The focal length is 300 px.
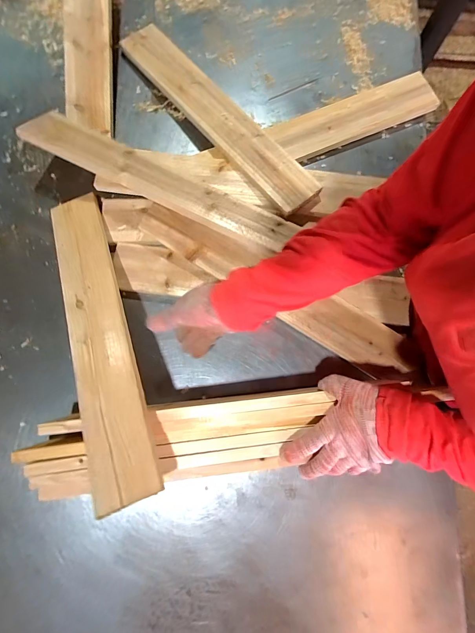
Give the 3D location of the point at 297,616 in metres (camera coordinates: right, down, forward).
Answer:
(0.084, 0.422, 0.424)

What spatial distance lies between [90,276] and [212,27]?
1.878ft

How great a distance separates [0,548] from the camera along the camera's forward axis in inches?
17.13

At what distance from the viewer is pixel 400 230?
301 mm

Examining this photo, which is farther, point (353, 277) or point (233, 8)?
point (233, 8)

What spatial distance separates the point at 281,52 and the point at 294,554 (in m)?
0.890

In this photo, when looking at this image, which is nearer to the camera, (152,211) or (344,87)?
(152,211)

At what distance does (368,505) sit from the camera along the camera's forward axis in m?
0.461

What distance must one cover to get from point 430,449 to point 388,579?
27.7 centimetres

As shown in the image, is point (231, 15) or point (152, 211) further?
point (231, 15)

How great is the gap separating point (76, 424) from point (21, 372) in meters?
0.168

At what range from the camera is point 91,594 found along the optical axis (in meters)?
0.421

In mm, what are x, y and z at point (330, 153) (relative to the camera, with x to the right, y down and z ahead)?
(172, -302, 558)

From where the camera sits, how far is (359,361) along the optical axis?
47.1 centimetres

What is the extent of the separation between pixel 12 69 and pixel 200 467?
0.807 metres

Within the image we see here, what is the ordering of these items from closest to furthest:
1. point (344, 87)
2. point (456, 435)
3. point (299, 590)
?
1. point (456, 435)
2. point (299, 590)
3. point (344, 87)

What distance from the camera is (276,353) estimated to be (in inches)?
19.52

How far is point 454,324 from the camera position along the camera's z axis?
0.225 m

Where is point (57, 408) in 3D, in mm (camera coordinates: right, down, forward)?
(-278, 142, 465)

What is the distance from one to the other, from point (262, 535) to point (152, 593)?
171 millimetres

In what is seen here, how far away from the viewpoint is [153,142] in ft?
1.873

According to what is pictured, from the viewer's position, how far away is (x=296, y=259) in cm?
34.7

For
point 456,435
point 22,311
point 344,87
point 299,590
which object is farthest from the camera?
point 344,87
